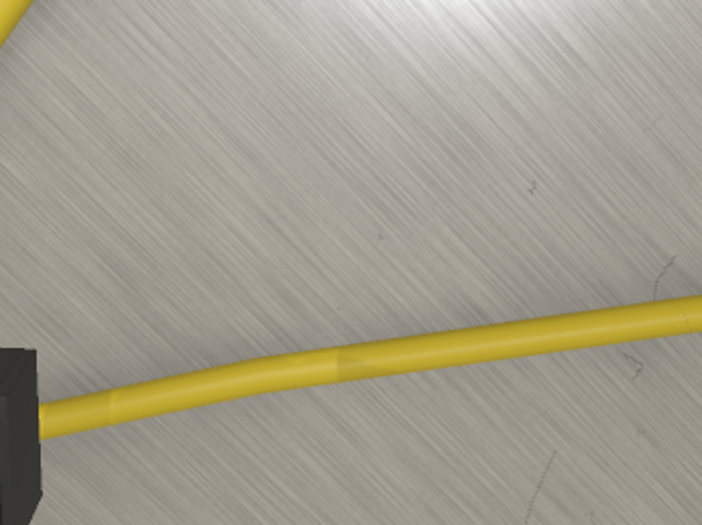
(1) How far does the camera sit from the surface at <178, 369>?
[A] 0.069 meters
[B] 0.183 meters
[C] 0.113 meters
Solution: B
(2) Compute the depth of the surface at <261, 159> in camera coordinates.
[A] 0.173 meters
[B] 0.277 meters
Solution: A
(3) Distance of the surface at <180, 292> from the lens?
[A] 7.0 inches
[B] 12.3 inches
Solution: A
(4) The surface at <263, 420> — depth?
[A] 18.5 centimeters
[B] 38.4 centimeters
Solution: A
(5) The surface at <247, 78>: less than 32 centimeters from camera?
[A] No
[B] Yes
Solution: B
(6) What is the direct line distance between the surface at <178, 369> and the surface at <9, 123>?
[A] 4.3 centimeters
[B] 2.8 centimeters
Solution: A
